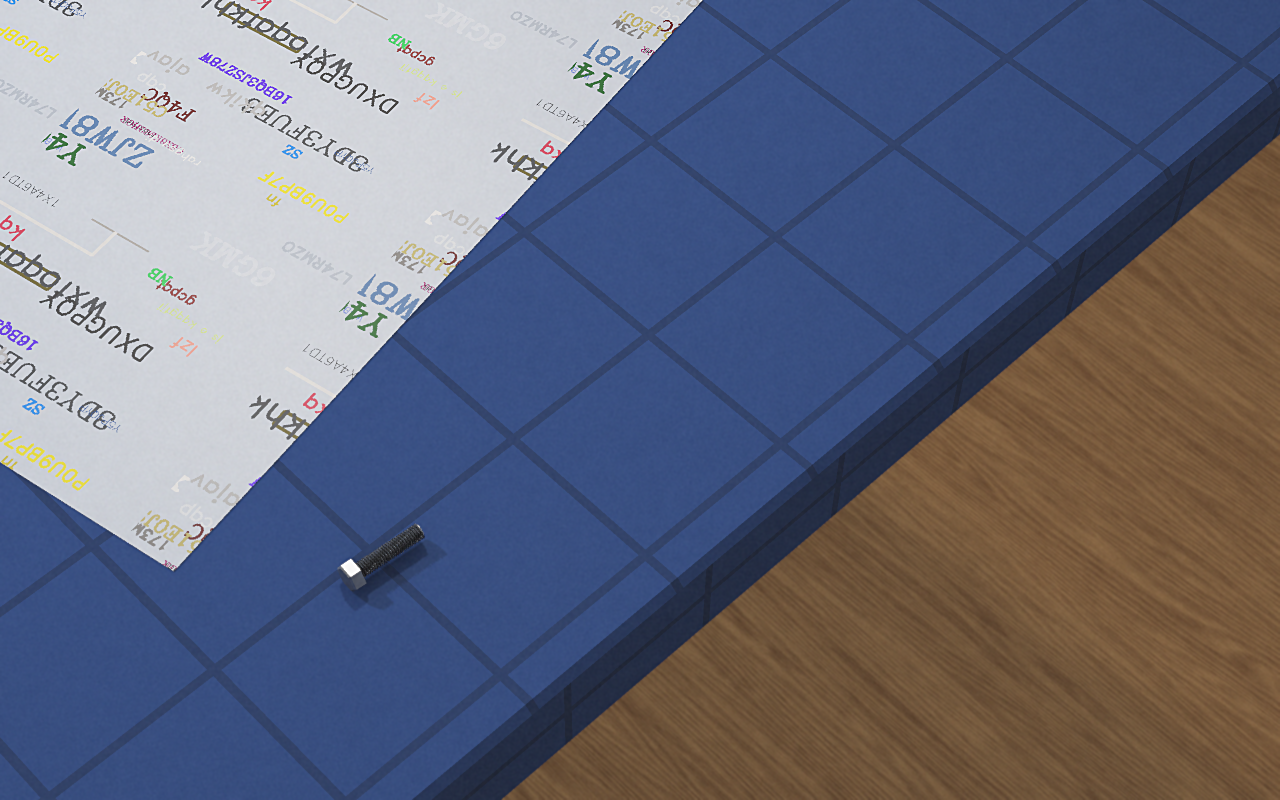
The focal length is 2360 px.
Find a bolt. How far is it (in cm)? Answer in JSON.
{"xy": [378, 557], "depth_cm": 51.2}
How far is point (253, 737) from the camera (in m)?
0.49
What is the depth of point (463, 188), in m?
0.58
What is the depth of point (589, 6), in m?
0.62
